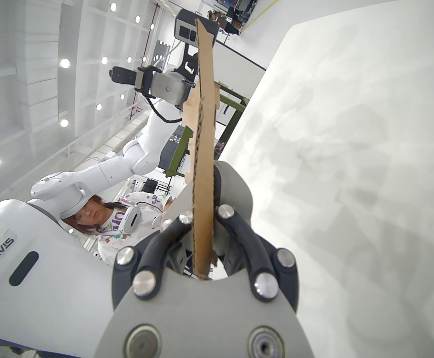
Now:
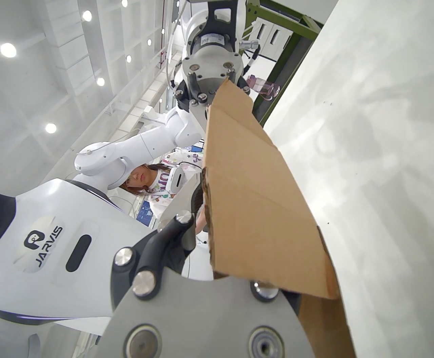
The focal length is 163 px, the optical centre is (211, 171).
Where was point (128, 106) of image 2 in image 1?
[89, 150]
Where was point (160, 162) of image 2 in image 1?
[118, 200]
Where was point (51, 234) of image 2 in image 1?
[2, 244]
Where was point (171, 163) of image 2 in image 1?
[129, 202]
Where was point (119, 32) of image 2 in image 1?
[94, 83]
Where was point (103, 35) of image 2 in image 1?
[77, 83]
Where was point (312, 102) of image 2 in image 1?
[241, 151]
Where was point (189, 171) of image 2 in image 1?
[146, 211]
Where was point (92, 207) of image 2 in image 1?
[45, 227]
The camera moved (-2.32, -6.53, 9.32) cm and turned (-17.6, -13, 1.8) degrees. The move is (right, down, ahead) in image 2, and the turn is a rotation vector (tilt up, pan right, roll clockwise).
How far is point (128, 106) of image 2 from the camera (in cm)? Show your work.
In image 1: (89, 150)
Lens distortion: small
With the camera's turn undone = (89, 150) rotated by (17.6, 13, -1.8) degrees = (131, 105)
Parallax in x = 131 - 128 = 3 px, too small to triangulate
Depth by eye ~ 573.0 cm
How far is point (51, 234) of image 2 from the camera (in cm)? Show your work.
In image 1: (2, 244)
Lens distortion: too large to triangulate
Depth by eye ~ 28.0 cm
